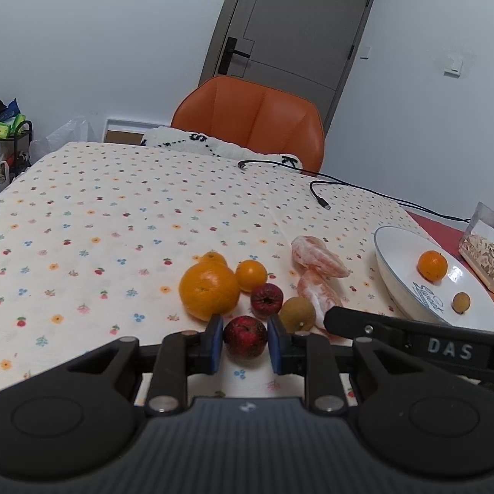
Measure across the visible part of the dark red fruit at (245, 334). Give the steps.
Physical size ≈ 2.4 cm
Edges: (245, 315), (245, 359)
Size in pixels = 359 − 315 = 44 px
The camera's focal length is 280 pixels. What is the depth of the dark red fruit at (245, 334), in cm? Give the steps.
Distance from the camera = focal length × physical size / size in pixels = 280 × 2.4 / 44 = 15.3 cm
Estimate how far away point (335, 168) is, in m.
1.640
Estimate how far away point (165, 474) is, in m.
0.038
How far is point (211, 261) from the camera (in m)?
0.188
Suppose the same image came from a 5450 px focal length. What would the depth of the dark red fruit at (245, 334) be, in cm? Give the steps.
Distance from the camera = focal length × physical size / size in pixels = 5450 × 2.4 / 44 = 297.3 cm
